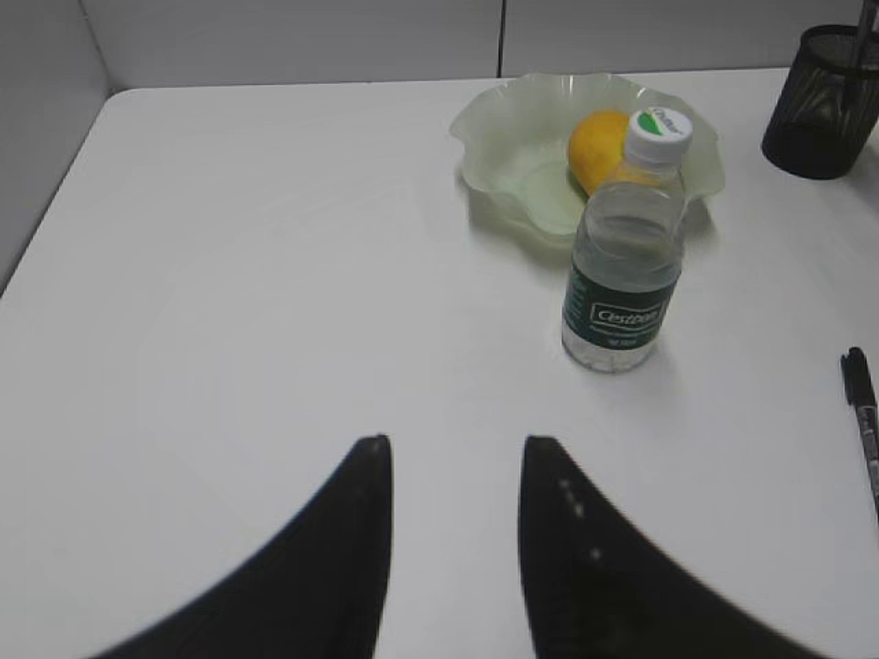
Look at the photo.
Where's the bottle relative to the claw, left or right?

Easy: right.

How much reach is still needed along the approach axis to get level with the black pen?

The black pen: 28.8 cm.

Robot, how far forward along the gripper's axis is the bottle from your fingertips?

Roughly 25.5 cm ahead of the tips.

Exercise: find the lateral displacement from the fingertips to the black pen.

It's 26.0 cm right.

